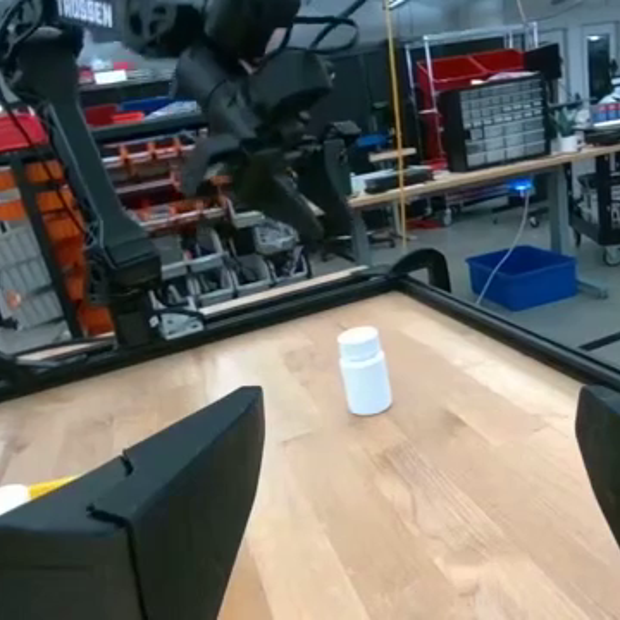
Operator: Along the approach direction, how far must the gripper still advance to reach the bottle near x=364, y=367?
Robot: 33.1 cm
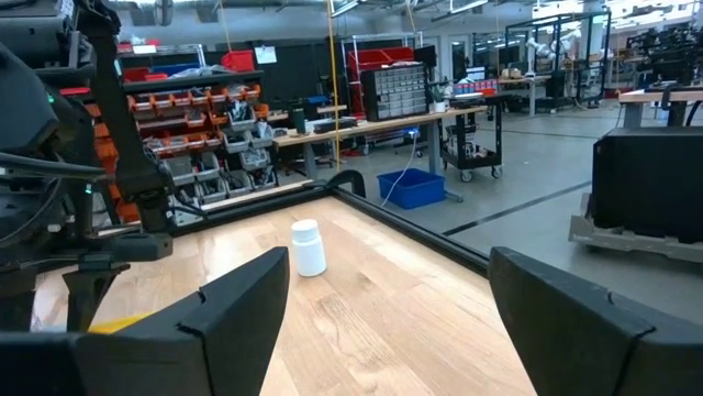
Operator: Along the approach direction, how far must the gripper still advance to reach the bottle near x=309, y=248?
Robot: 32.3 cm
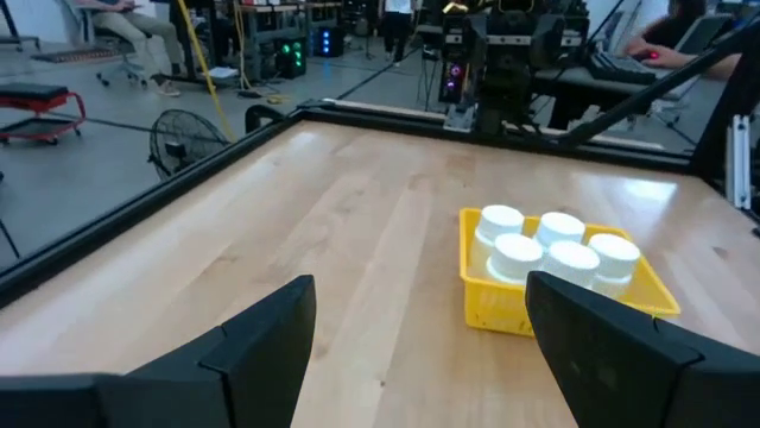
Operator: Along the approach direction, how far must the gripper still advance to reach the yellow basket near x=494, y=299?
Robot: 15.7 cm
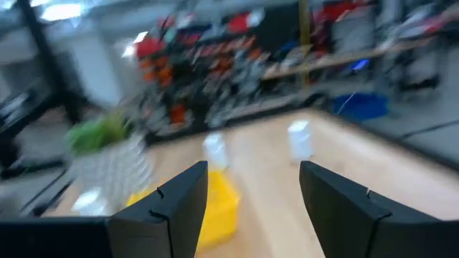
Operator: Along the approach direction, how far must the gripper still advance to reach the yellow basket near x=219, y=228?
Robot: 14.4 cm
